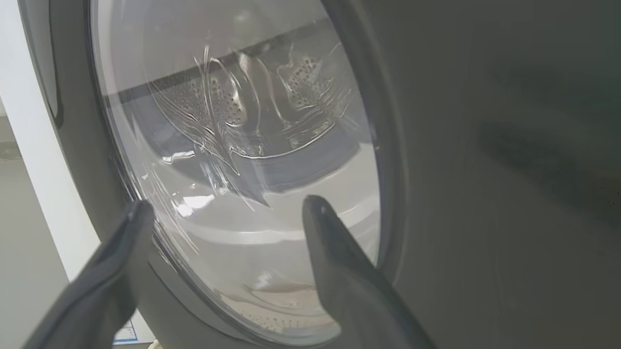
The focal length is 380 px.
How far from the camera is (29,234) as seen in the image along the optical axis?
0.803 m

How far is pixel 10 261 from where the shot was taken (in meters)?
0.737

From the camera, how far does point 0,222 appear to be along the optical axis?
0.827m

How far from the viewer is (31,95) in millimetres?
353

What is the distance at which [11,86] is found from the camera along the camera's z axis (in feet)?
1.134

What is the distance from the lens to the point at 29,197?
90.6 cm
